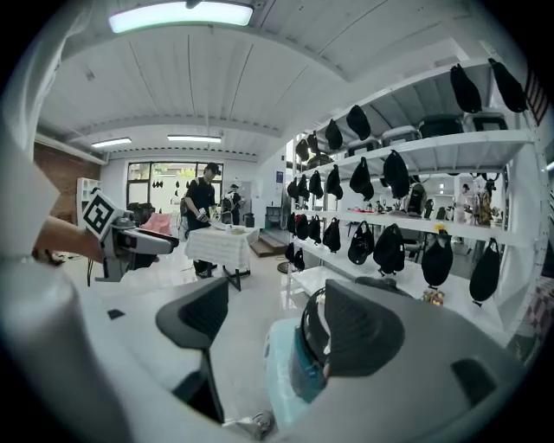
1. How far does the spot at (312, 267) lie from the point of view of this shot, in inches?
I'd estimate 78.9 in.
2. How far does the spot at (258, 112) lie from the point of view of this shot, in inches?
I'd estimate 84.9 in.
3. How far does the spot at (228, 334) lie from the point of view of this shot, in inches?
I'd estimate 34.0 in.
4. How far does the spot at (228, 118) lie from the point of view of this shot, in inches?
I'd estimate 91.2 in.
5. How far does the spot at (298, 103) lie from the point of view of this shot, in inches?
I'd estimate 73.3 in.
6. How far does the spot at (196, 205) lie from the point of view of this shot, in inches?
I'd estimate 60.5 in.
